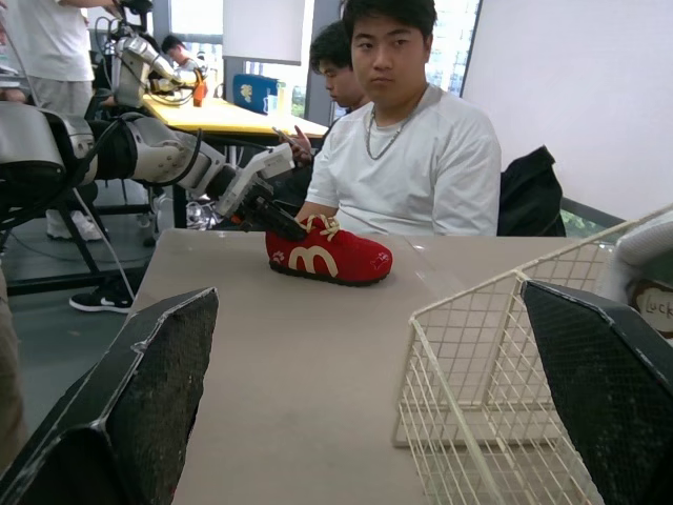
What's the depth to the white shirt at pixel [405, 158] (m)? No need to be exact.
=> Its depth is about 0.87 m.
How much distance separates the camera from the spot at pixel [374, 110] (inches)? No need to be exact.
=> Depth: 37 in.
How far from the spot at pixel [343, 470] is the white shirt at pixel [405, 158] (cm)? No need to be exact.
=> I get 71 cm.
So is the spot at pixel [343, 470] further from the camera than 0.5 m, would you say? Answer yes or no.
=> no
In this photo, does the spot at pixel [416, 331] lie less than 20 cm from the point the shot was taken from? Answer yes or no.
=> no
